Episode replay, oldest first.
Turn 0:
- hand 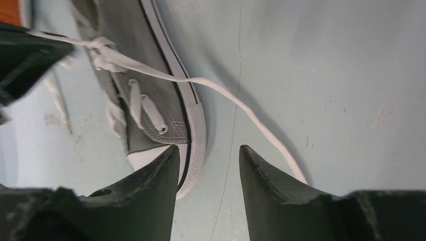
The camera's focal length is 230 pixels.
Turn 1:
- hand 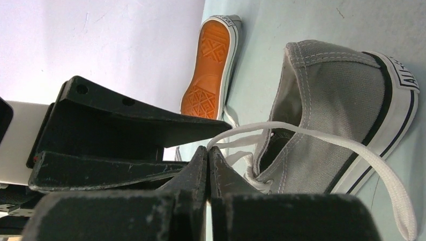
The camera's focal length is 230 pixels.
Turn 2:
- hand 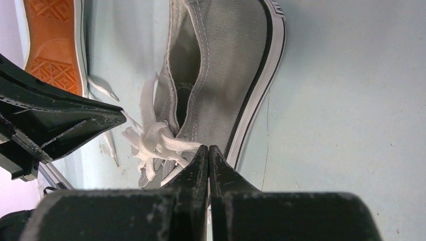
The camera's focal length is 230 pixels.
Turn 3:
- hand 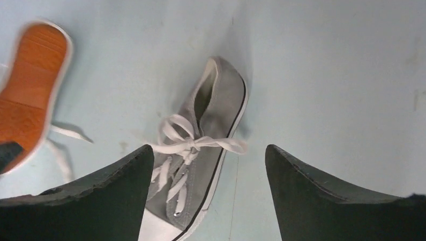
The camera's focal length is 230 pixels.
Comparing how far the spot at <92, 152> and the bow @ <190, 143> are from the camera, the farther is the spot at <92, 152>.
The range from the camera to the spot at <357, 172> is twenty-seven centimetres.
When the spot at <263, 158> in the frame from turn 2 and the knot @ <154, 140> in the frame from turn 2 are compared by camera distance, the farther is the spot at <263, 158> in the frame from turn 2.
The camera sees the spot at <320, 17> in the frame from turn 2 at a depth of fourteen centimetres.
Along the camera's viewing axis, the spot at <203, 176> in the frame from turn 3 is twenty-eight centimetres out.
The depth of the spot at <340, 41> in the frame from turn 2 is fourteen centimetres.
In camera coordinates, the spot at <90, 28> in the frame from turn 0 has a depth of nineteen centimetres.
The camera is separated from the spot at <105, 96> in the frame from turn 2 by thirty-three centimetres.
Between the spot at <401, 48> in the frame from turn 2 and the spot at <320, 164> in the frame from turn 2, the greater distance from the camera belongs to the spot at <320, 164> in the frame from turn 2.
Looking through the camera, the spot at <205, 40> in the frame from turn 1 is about thirty-seven centimetres away.
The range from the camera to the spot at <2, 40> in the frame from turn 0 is eighteen centimetres.
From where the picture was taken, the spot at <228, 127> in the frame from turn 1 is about eighteen centimetres away.
